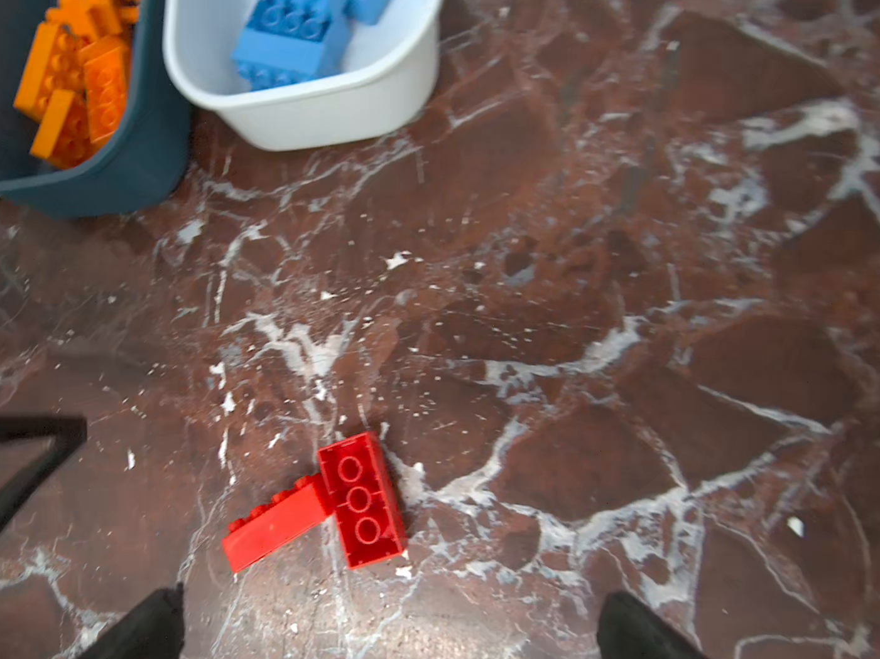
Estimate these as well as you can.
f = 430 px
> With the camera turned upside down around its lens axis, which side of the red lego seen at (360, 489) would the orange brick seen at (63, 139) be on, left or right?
right
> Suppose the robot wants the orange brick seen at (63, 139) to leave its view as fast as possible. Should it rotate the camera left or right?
right
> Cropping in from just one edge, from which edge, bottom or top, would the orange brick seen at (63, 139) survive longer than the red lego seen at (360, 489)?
bottom
